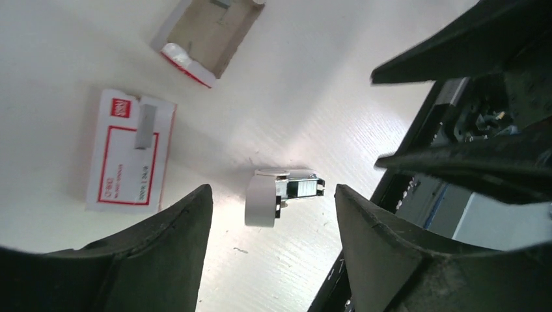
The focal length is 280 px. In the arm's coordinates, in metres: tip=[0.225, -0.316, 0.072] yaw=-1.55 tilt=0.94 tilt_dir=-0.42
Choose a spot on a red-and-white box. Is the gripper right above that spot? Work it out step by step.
Red-and-white box: at (127, 171)
Spot straight below the gripper: (274, 190)
Gap right in the image ≈ -0.068 m
Gap up in the image ≈ 0.010 m
Image right, in the arm's axes = (cos(yaw), sin(yaw)) = (cos(-1.55), sin(-1.55)) = (0.021, -1.000)
Image up, in the arm's axes = (-sin(yaw), cos(yaw)) = (1.000, 0.021)
Move = gap right · image right + gap up · image up = -0.068 · (0.021, -1.000) + 0.010 · (1.000, 0.021) = (0.009, 0.068) m
New position = tip + move = (0.225, -0.316) + (0.009, 0.068) = (0.234, -0.248) m
Distance to move = √(0.009² + 0.068²) = 0.069 m
Lined up (within 0.02 m)? 0.069 ≥ 0.02, so no
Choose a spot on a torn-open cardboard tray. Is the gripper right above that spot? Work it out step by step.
Torn-open cardboard tray: at (206, 27)
Spot straight below the gripper: (274, 190)
Gap right in the image ≈ -0.017 m
Gap up in the image ≈ 0.102 m
Image right, in the arm's axes = (cos(yaw), sin(yaw)) = (cos(-1.55), sin(-1.55)) = (0.021, -1.000)
Image up, in the arm's axes = (-sin(yaw), cos(yaw)) = (1.000, 0.021)
Move = gap right · image right + gap up · image up = -0.017 · (0.021, -1.000) + 0.102 · (1.000, 0.021) = (0.102, 0.019) m
New position = tip + move = (0.225, -0.316) + (0.102, 0.019) = (0.327, -0.297) m
Distance to move = √(0.102² + 0.019²) = 0.104 m
Lined up (within 0.02 m)? 0.104 ≥ 0.02, so no
